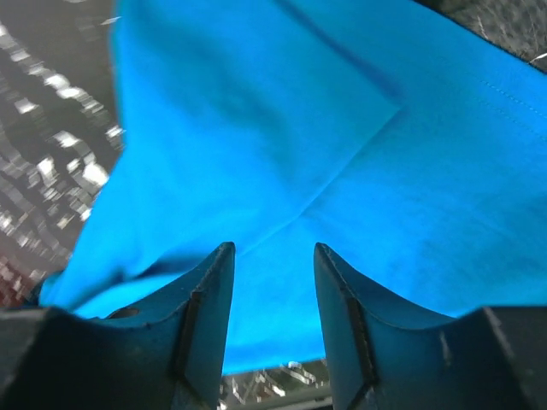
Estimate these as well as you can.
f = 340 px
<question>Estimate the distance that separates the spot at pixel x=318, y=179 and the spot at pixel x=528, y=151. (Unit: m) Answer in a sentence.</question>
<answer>The distance from the spot at pixel x=318, y=179 to the spot at pixel x=528, y=151 is 0.096 m.</answer>
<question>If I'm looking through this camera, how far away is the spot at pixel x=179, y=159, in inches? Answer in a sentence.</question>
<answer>The distance between the lens and the spot at pixel x=179, y=159 is 8.0 in.</answer>
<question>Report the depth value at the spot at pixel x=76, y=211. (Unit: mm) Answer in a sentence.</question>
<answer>From the viewpoint of this photo, the spot at pixel x=76, y=211 is 272 mm away.</answer>
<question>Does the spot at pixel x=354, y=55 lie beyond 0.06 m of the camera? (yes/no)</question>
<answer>Yes.</answer>
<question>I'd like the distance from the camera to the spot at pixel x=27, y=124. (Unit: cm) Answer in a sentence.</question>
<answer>The camera is separated from the spot at pixel x=27, y=124 by 23.7 cm.</answer>
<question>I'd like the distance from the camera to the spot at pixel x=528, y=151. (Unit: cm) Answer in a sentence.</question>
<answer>The camera is separated from the spot at pixel x=528, y=151 by 14.4 cm.</answer>
